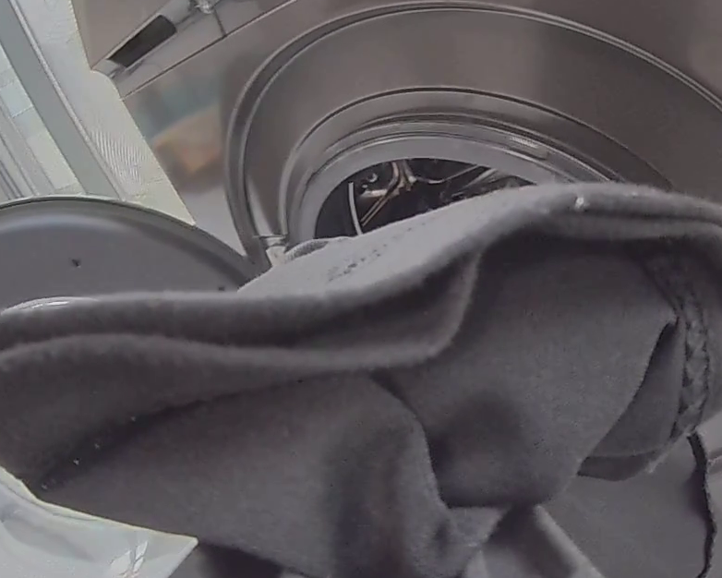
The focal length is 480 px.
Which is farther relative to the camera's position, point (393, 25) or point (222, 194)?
point (222, 194)

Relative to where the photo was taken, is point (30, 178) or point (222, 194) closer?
point (222, 194)

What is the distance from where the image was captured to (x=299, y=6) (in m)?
0.222

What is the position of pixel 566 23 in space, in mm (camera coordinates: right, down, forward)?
(83, -102, 161)

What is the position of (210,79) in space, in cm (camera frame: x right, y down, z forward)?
(-10.8, -14.2, 30.6)

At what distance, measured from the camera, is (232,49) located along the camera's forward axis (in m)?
0.273

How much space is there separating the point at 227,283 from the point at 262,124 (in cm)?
15.6

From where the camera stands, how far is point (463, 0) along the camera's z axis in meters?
0.175

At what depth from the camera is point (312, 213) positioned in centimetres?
35.7

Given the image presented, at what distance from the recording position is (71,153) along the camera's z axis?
2212 mm

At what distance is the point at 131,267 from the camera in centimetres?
38.5

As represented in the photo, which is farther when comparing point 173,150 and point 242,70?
point 173,150

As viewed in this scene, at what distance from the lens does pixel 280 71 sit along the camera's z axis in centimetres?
27.4

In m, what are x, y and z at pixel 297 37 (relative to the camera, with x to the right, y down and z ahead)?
(-0.036, -0.137, 0.239)

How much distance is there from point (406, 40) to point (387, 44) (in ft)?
0.041

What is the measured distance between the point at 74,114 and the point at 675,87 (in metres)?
2.649

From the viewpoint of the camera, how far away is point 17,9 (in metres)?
1.794

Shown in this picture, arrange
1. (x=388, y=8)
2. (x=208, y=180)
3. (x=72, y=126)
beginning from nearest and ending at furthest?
(x=388, y=8)
(x=208, y=180)
(x=72, y=126)

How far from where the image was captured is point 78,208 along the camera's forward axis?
0.364 meters

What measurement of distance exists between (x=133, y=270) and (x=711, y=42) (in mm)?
415

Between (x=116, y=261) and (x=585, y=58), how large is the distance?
1.219ft

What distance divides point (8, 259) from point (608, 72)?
17.55 inches

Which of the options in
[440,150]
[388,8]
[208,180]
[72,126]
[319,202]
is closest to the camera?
[388,8]
